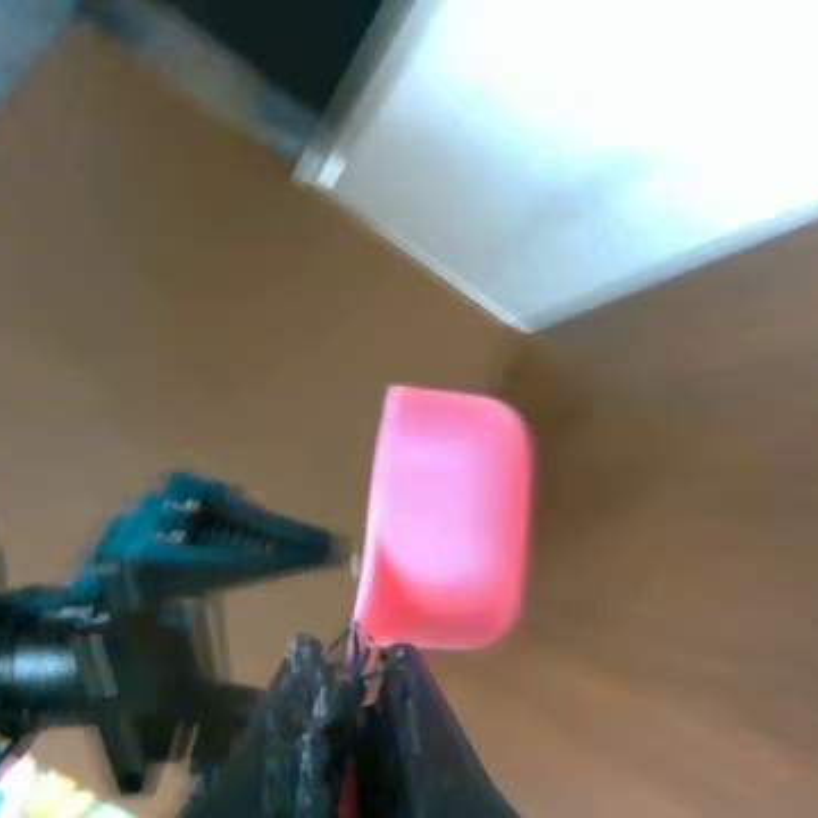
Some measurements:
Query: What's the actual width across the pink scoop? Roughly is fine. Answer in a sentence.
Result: It measures about 24 mm.
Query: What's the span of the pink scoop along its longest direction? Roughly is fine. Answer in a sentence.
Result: It measures roughly 39 mm.
